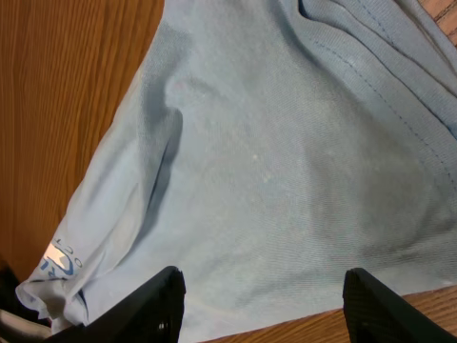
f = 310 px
The left/right displacement of the cloth at pixel (315, 151) relative to the tool tip is 25 mm to the right.
Counting only the direction the gripper points, the cloth at pixel (315, 151) is ahead of the jaw tips by 69 mm.
To point straight at the cloth at pixel (315, 151), the robot's hand shifts in its camera picture up.
